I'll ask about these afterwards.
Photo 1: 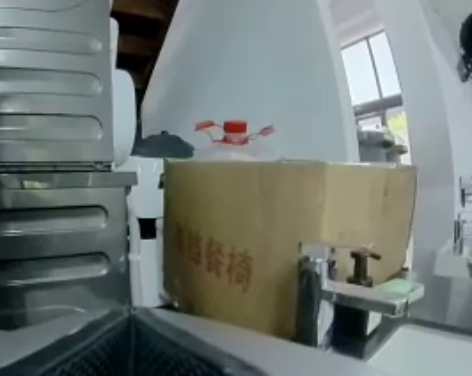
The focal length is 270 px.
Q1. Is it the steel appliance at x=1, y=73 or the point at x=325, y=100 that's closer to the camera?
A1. steel appliance at x=1, y=73

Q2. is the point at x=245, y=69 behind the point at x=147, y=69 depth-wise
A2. No

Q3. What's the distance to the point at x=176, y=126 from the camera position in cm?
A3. 163.8

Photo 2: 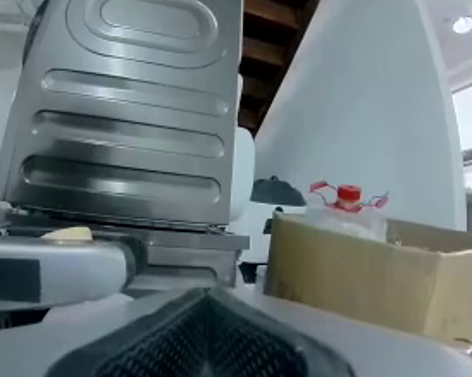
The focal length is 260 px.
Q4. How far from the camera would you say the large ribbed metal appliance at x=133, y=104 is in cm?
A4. 47.1

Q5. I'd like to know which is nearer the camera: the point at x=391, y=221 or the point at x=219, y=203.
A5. point at x=219, y=203

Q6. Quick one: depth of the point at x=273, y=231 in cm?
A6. 81.8

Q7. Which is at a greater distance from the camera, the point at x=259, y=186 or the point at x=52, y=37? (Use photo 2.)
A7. point at x=259, y=186

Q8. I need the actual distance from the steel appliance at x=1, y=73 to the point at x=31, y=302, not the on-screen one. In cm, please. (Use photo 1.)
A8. 43.3

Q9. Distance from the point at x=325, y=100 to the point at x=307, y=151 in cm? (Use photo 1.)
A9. 19.8

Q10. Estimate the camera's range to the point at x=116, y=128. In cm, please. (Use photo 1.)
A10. 49.5

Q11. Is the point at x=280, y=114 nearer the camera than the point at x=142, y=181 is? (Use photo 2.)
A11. No

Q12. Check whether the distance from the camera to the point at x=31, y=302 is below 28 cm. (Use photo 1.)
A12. No

